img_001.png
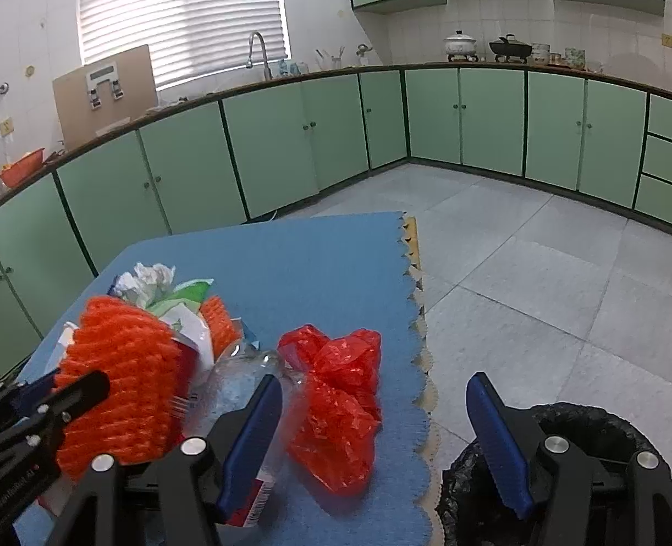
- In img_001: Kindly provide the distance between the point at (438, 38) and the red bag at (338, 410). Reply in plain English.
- Somewhere around 3.01 m.
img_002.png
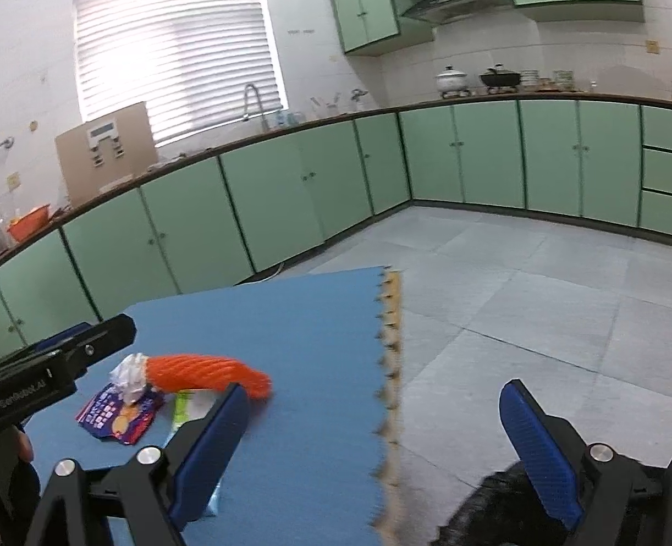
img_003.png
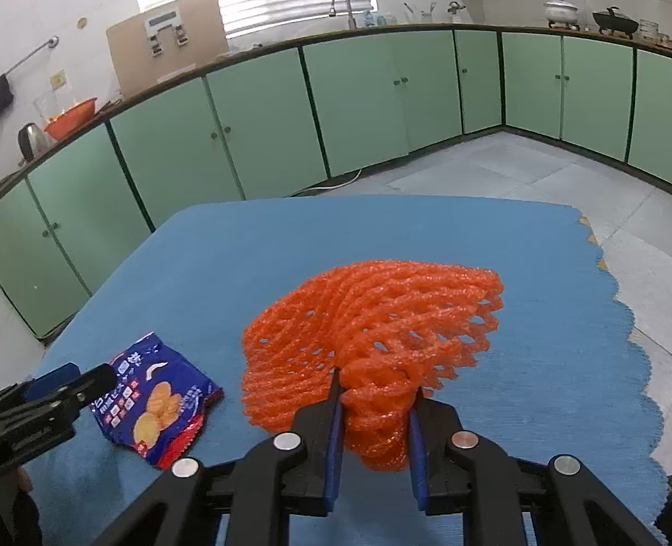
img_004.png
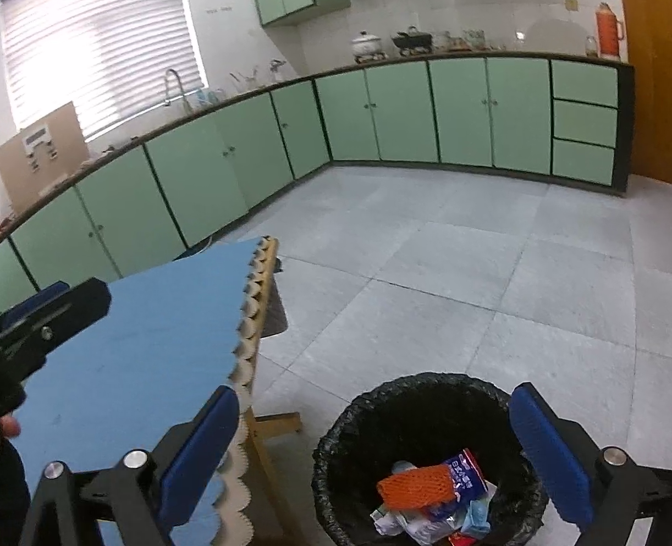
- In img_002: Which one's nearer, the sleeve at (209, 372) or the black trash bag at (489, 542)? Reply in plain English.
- Pretty sure it's the sleeve.
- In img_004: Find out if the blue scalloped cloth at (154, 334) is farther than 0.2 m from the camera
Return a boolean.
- True
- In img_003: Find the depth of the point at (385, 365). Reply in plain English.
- I'd say 0.09 m.
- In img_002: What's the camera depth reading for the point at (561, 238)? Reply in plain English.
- It's 1.51 m away.
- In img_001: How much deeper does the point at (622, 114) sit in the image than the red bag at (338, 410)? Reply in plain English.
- Around 0.94 m, I think.
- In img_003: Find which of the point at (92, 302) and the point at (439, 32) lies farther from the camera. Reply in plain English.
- The point at (439, 32) lies farther out.
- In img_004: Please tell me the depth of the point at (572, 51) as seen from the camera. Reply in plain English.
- About 1.44 m from the camera.
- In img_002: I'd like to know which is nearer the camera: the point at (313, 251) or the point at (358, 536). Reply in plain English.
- The closer one is the point at (358, 536).
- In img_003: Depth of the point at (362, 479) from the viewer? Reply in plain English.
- Somewhere near 0.14 m.
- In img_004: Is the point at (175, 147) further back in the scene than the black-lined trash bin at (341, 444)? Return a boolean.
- True
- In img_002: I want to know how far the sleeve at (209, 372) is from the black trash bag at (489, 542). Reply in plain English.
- roughly 0.43 m
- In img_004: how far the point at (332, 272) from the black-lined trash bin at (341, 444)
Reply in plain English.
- approx 0.99 m
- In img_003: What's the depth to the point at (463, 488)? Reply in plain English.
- Maybe 0.06 m.
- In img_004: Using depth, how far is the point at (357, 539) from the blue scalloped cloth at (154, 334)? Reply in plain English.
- 0.41 m or so.
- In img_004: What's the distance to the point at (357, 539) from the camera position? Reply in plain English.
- That's 0.35 m.
